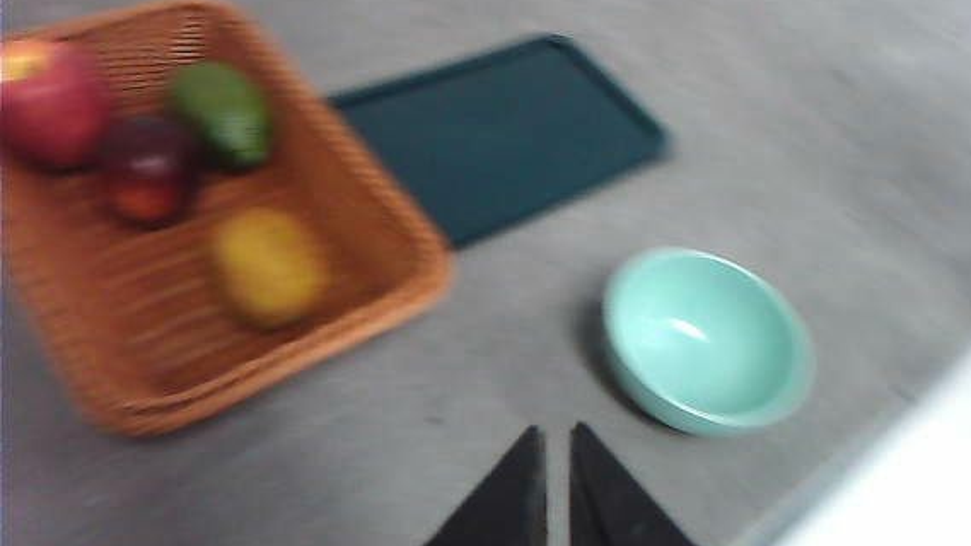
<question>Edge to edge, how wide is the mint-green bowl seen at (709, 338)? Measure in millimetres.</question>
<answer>My estimate is 123 millimetres.</answer>
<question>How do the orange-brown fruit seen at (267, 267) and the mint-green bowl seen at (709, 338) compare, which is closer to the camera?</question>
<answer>The orange-brown fruit, by the look of it.</answer>
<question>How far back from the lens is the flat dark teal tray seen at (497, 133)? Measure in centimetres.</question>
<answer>Close to 60.1 centimetres.</answer>
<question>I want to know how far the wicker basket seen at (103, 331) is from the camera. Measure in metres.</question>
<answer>0.411 metres from the camera.</answer>
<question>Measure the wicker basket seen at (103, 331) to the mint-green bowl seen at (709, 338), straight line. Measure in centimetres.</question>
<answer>Looks like 35.6 centimetres.</answer>
